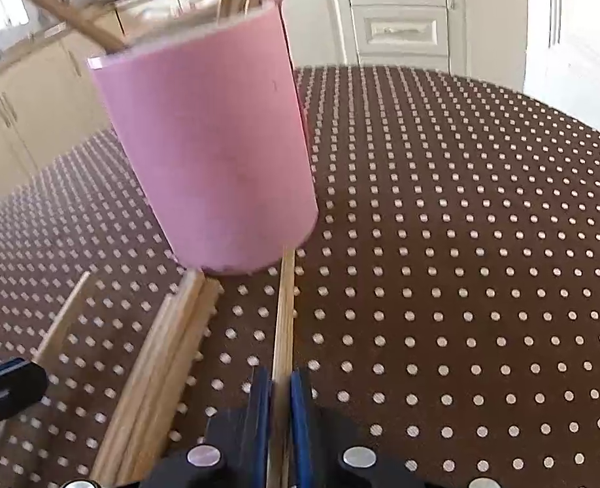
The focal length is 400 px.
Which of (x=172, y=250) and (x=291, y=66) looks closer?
(x=291, y=66)

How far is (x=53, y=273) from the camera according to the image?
21.1cm

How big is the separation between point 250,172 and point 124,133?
5.2cm

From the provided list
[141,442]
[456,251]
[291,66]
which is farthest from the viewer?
[456,251]

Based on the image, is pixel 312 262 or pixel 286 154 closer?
pixel 286 154

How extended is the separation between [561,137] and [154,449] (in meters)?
0.299

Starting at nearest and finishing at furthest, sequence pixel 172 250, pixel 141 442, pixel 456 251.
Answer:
pixel 141 442 < pixel 456 251 < pixel 172 250

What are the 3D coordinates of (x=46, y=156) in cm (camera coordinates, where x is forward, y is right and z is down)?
(146.6, -107.4, -39.9)

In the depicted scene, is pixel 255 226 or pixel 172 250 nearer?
pixel 255 226

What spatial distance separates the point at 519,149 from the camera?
0.750 feet

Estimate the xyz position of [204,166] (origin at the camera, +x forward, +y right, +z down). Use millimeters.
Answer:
(147, -35, -29)

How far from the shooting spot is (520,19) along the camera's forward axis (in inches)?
49.62

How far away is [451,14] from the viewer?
53.56 inches

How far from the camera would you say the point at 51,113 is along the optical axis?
1.453m

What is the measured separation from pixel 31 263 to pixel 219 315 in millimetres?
153

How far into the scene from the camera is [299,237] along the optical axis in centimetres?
19.0

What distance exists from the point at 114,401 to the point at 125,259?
0.289 feet

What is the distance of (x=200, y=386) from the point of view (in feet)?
0.471

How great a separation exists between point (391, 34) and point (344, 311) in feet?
5.463

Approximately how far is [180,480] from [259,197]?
0.384 ft

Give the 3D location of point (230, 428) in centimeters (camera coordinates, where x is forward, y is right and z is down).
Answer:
(8.5, -1.6, 4.2)

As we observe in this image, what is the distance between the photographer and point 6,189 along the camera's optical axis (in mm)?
1280

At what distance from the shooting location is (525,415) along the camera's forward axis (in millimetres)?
115
